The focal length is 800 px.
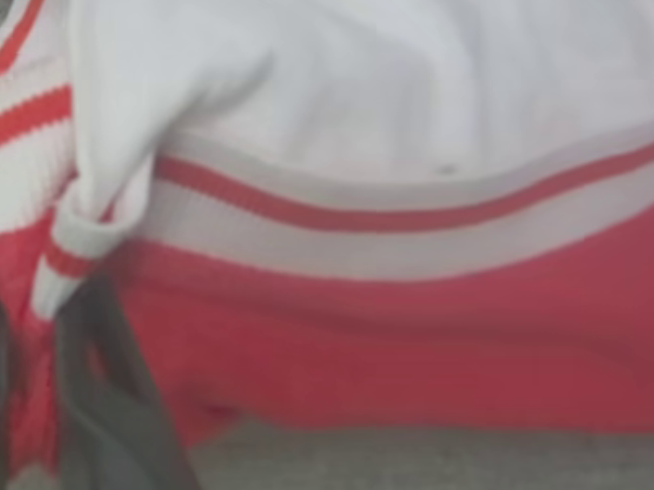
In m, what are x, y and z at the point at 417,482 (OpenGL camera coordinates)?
(0.016, -0.045, -0.163)

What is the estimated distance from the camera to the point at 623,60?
14.5cm

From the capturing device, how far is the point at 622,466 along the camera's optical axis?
17.4 centimetres

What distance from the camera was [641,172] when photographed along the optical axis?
14.5cm

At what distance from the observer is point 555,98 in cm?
13.6

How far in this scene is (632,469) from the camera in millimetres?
174

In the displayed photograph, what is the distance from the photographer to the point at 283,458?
6.26 inches

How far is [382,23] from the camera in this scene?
126 millimetres

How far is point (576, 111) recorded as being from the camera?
0.138m

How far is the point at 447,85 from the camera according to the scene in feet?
0.411
